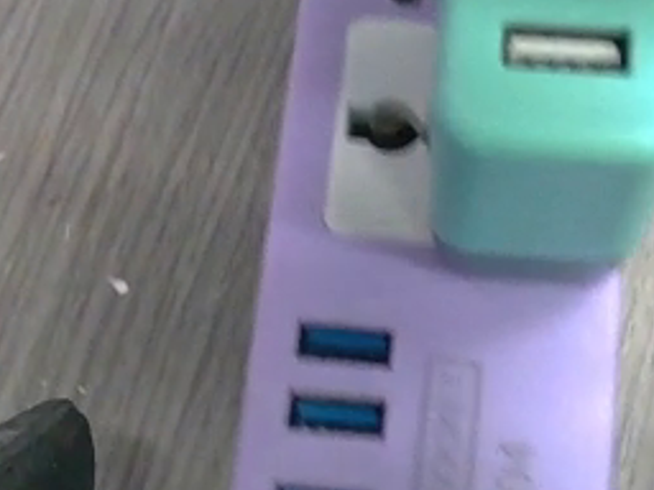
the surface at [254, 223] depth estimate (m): 0.193
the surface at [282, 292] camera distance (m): 0.151
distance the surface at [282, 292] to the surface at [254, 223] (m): 0.044
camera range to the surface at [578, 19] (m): 0.109
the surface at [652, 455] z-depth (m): 0.174
